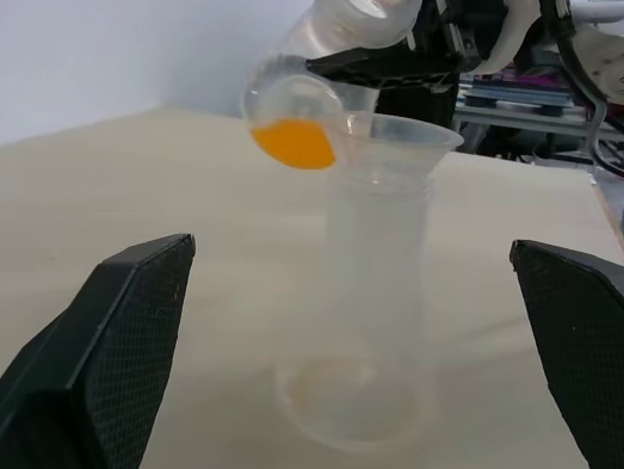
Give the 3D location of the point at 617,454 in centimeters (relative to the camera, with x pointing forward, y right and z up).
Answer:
(6.6, 4.4, -3.1)

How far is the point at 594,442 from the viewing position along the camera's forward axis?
7.1cm

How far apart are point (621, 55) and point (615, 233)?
0.35m

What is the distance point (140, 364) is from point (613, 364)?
0.07 m

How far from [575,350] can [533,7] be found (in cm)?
20.7

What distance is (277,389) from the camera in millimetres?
259

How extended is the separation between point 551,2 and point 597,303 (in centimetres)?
19.5

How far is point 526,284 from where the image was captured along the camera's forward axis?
96 millimetres

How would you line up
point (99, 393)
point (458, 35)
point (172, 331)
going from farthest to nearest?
point (458, 35) > point (172, 331) > point (99, 393)

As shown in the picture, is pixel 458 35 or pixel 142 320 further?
pixel 458 35

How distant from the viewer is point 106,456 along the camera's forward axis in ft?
0.21

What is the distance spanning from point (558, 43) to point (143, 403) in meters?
0.23

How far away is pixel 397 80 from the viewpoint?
239 millimetres

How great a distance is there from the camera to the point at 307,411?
9.75 inches

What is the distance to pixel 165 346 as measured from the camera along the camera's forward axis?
0.09 m

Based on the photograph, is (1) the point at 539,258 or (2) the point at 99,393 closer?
(2) the point at 99,393

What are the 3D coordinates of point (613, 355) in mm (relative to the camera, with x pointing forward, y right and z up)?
(67, 44, -18)

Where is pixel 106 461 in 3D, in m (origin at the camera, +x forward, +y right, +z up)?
(0.064, -0.028, -0.030)

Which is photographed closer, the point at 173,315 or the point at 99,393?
the point at 99,393

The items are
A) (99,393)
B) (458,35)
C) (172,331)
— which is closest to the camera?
(99,393)

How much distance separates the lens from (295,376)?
268mm

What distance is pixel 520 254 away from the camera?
0.10m
